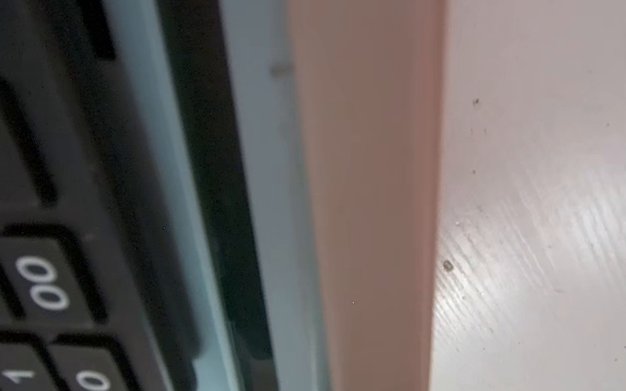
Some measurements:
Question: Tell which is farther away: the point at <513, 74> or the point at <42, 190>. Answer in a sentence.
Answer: The point at <513, 74> is deeper.

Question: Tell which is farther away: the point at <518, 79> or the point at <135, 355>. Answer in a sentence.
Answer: The point at <518, 79> is deeper.

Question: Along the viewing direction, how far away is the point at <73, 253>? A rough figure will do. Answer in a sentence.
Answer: It's about 3 inches away.

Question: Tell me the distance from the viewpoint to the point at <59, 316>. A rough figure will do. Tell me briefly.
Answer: About 4 inches from the camera.

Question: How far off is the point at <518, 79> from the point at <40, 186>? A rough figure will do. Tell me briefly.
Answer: About 6 inches apart.

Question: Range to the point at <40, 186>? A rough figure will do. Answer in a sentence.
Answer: The point at <40, 186> sits about 3 inches away.

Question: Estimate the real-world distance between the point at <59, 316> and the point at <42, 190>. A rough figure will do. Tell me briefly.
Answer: About 1 inch, straight-line.

